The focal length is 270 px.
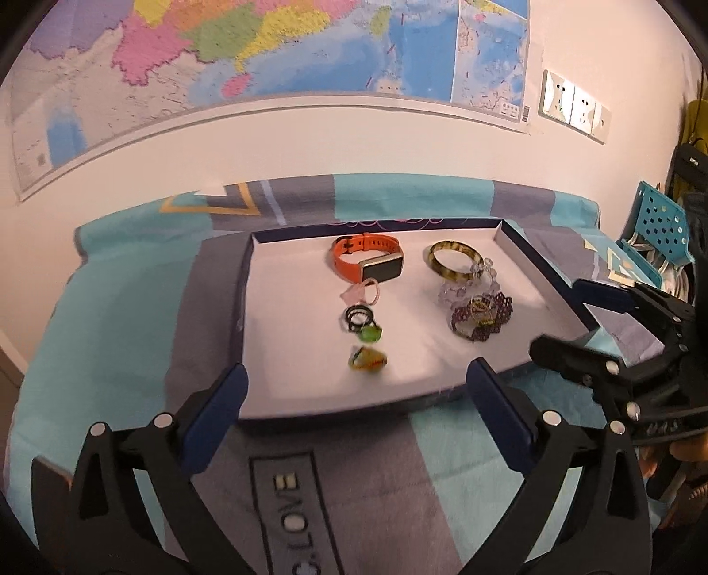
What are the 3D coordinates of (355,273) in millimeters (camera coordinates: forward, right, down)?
(232, -1, -10)

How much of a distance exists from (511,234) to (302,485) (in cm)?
32.7

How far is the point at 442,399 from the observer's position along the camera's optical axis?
15.0 cm

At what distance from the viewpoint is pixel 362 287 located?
0.233 metres

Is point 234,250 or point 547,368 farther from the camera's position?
point 234,250

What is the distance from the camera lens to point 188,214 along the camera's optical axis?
30.5 cm

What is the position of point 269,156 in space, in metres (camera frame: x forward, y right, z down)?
(0.306, -0.111, -0.163)

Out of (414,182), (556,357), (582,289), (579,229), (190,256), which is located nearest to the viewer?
(556,357)

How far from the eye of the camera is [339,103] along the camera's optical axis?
0.279 meters

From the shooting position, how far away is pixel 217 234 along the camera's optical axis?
1.066ft

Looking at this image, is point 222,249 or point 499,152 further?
point 499,152

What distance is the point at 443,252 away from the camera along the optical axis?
0.288 m

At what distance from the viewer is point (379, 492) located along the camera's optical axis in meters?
0.120

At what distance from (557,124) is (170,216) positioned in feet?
2.114

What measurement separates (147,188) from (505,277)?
47.4cm

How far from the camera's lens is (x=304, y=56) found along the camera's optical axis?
22.9 centimetres

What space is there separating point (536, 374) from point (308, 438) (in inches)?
7.02

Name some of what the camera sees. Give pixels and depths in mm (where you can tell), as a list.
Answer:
- green ring (371, 333)
- amber ring (367, 359)
- pink ring (361, 292)
- orange watch (367, 261): 228 mm
- purple bead bracelet (482, 314)
- black ring (356, 316)
